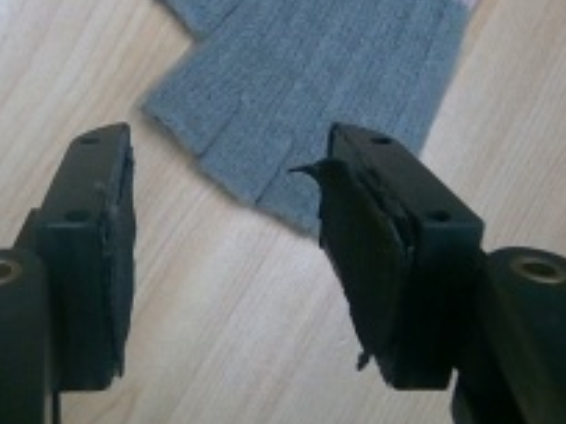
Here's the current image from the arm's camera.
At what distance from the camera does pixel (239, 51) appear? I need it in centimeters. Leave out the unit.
20.2
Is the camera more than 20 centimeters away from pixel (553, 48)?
Yes.
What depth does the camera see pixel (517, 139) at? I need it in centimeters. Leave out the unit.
23.7
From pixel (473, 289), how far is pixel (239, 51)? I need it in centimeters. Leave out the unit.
14.1
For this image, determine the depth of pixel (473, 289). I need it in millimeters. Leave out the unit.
82
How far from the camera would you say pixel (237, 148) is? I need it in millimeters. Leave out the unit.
198
